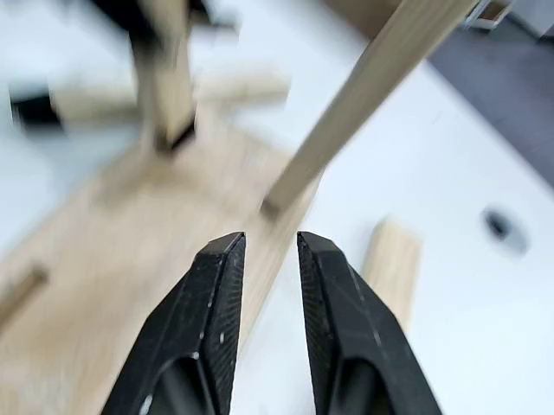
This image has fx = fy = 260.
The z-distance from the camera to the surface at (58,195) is 16.3 centimetres.
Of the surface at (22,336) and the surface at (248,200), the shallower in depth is the surface at (22,336).
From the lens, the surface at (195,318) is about 6.0 centimetres away.
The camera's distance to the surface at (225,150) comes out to 20.1 centimetres.
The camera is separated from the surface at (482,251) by 22.5 centimetres.
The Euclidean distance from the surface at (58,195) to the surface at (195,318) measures 15.9 centimetres.
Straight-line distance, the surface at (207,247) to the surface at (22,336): 12.2 centimetres.
